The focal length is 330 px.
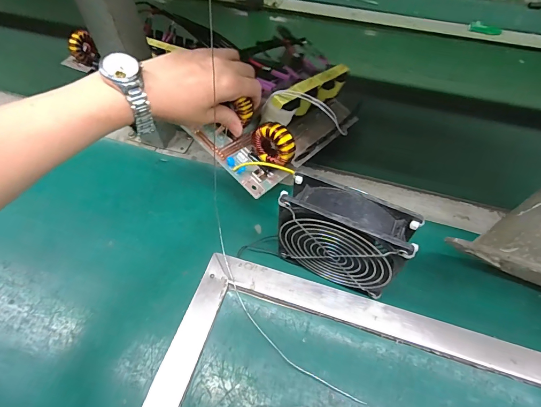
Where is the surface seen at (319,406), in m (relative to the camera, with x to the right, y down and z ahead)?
(0.046, 0.190, 0.306)

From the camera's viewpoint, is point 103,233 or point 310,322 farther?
point 103,233

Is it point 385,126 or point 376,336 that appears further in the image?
point 385,126

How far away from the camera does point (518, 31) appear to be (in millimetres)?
642

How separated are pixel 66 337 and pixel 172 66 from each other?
292mm

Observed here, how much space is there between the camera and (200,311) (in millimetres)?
349

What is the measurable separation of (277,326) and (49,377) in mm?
228

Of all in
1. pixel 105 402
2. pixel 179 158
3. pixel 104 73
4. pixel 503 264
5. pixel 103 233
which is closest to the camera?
pixel 104 73

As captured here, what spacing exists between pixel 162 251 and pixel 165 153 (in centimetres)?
16.0

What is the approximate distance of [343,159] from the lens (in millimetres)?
509

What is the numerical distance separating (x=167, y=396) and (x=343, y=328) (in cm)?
18.4

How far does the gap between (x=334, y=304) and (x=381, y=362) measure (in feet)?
0.232

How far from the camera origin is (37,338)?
0.337m

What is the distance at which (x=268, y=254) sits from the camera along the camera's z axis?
389mm

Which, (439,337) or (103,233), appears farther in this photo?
(103,233)

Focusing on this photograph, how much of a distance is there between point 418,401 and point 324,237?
17.9cm

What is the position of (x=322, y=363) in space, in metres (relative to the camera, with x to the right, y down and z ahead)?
(0.052, 0.160, 0.327)

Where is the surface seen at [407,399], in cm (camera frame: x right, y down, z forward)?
(13.0, 18.5, 31.0)

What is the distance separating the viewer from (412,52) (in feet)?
2.089

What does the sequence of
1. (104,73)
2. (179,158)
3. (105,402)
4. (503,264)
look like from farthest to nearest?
(179,158), (503,264), (105,402), (104,73)

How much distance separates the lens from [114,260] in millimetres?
387

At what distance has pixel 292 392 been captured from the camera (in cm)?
31.3

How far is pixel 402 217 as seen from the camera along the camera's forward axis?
28.2 cm
